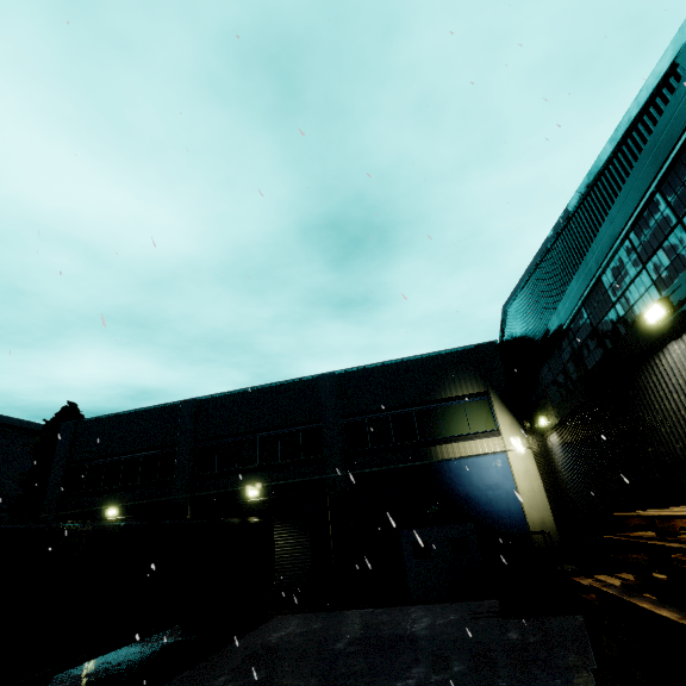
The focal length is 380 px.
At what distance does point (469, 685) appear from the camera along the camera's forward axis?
7.56 metres

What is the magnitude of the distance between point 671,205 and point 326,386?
1535cm

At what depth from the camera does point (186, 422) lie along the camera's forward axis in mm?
20568

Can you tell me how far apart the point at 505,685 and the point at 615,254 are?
28.4 feet

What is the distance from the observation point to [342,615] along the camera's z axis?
14683 millimetres

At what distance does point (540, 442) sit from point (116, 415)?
72.6 feet

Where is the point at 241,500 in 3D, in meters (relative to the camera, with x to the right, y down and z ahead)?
(-4.91, 7.55, 18.33)

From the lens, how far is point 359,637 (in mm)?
11512

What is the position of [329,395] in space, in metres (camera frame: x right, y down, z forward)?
(-0.72, 2.65, 19.23)

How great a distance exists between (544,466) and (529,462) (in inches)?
22.9

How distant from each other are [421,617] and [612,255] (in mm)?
12531

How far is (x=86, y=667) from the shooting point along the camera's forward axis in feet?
37.8

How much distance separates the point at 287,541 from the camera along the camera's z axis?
17.5 meters

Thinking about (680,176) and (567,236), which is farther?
(567,236)

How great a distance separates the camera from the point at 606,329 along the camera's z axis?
8796 millimetres

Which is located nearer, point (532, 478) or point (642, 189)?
point (642, 189)

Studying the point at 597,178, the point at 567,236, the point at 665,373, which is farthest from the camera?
the point at 567,236

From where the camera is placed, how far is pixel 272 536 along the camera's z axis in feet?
55.3

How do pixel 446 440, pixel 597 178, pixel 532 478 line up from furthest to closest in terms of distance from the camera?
pixel 446 440
pixel 532 478
pixel 597 178

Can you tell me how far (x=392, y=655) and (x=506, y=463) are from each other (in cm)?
918

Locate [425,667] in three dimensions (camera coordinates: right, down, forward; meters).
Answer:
(1.83, 7.24, 8.68)

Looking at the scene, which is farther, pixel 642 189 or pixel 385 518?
pixel 385 518

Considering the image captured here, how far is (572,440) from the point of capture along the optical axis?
39.4ft
